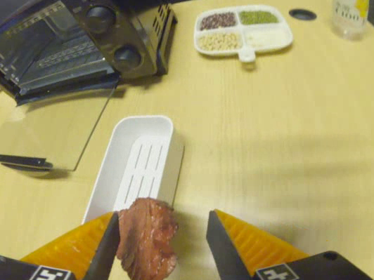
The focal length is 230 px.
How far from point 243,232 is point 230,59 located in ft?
0.929

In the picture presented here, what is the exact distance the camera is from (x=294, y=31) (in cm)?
31.3

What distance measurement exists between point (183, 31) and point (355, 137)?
0.360 metres

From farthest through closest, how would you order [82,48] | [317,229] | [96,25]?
1. [82,48]
2. [96,25]
3. [317,229]

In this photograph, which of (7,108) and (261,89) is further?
(7,108)

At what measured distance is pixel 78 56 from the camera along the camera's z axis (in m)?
0.369

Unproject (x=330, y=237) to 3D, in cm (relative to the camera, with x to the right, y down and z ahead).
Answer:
(13.4, 10.4, 15.6)

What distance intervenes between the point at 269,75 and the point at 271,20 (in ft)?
0.483

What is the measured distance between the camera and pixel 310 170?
202 millimetres

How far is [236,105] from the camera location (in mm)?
271

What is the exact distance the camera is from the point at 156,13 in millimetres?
311

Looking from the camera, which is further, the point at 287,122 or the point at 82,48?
the point at 82,48

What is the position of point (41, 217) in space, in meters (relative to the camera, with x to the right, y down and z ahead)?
(-0.193, 0.126, 0.245)

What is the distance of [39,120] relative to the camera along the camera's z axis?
37.2 cm

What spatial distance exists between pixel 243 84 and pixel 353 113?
6.10 inches

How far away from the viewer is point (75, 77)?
1.084 feet

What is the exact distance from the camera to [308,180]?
0.196m

